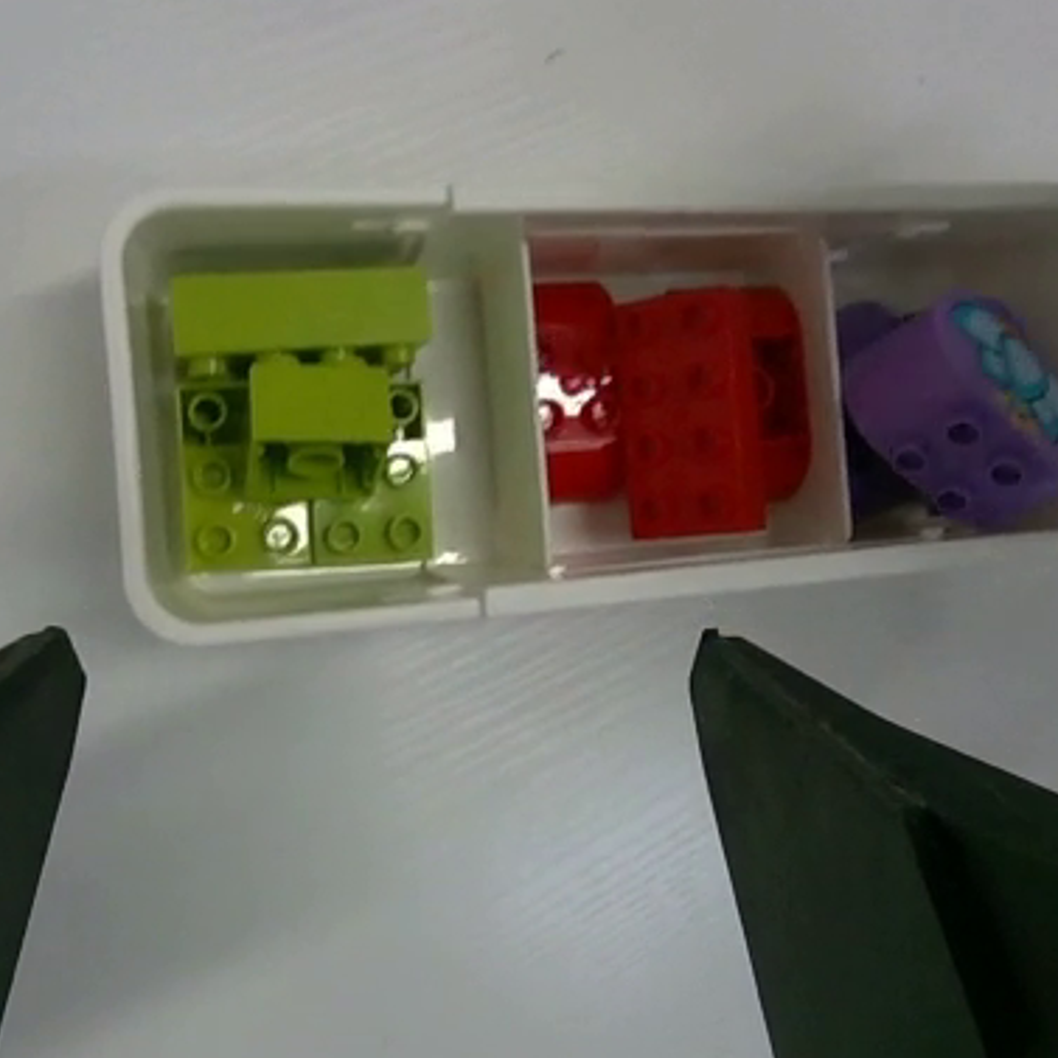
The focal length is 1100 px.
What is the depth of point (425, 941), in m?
0.304
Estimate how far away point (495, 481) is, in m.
0.304
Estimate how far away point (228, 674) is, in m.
0.294
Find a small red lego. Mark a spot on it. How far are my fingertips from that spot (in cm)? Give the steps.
Where the fingertips would meet: at (381, 657), depth ≈ 14.9 cm
Small red lego: at (573, 315), depth ≈ 29.6 cm
Forward = object depth - fingertip depth = 29.6 - 14.9 = 14.7 cm
Right of the fingertips ≈ 4.5 cm
Down from the fingertips ≈ -7.4 cm
Total distance = √(forward² + right² + down²) = √(14.7² + 4.5² + (-7.4)²) = 17.1 cm
